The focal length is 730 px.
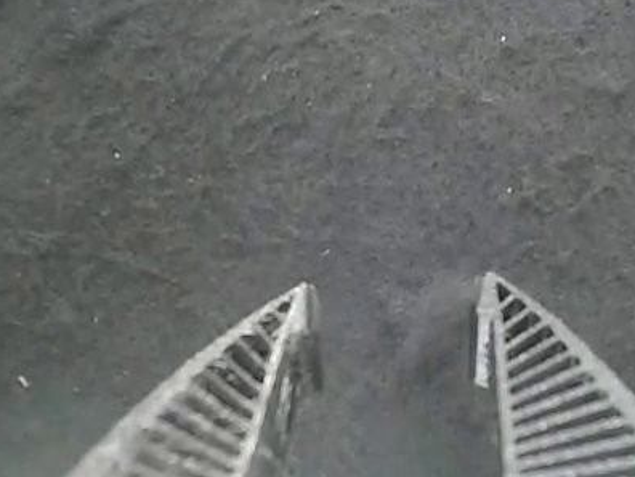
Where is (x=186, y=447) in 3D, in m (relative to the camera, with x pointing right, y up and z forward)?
(-0.017, -0.027, 0.099)

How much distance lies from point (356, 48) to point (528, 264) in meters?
0.076

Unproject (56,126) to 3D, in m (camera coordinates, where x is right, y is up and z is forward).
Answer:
(-0.066, 0.029, 0.193)

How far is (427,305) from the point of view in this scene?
18.8 centimetres

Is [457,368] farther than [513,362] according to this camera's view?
Yes

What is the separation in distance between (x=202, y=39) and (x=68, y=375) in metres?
0.093

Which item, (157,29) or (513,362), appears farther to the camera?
(157,29)

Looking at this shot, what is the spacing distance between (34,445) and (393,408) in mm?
84

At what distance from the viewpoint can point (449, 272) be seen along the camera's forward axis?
0.190 m

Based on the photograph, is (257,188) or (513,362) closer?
(513,362)

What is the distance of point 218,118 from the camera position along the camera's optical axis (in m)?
0.196

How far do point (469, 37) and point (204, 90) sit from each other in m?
0.076

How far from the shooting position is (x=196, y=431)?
10.3 centimetres

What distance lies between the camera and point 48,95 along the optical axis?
194 millimetres

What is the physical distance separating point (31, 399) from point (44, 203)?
0.047 meters

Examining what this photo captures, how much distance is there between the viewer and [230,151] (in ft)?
0.637

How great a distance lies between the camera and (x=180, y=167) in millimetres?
193

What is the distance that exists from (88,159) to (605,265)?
139 millimetres

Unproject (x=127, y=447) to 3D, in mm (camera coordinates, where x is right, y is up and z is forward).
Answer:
(-24, -27, 98)

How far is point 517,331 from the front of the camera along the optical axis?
124mm

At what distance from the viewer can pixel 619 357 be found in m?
0.188
